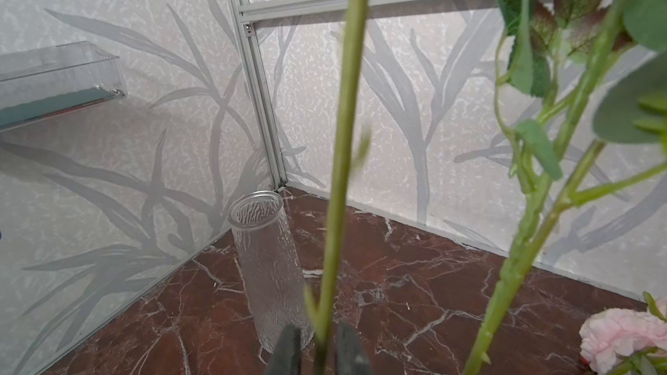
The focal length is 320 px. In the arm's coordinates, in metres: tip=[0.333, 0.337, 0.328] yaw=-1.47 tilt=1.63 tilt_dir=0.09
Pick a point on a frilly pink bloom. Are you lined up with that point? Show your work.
Frilly pink bloom: at (618, 332)
Spot straight below the gripper: (310, 339)
Error right in the picture ≈ 0.246 m
Error up in the picture ≈ 0.142 m
Picture right, in the arm's axes = (cos(yaw), sin(yaw)) = (cos(-1.47), sin(-1.47)) = (0.101, -0.995)
Picture up, in the arm's axes = (-sin(yaw), cos(yaw)) = (0.995, 0.101)
Move = error right × picture right + error up × picture up = 0.246 × (0.101, -0.995) + 0.142 × (0.995, 0.101) = (0.166, -0.230) m
New position = tip + move = (0.333, 0.337) + (0.166, -0.230) = (0.499, 0.107) m
Length of the move = √(0.166² + (-0.230)²) = 0.284 m
Lined up (within 0.02 m)? 0.284 ≥ 0.02, so no
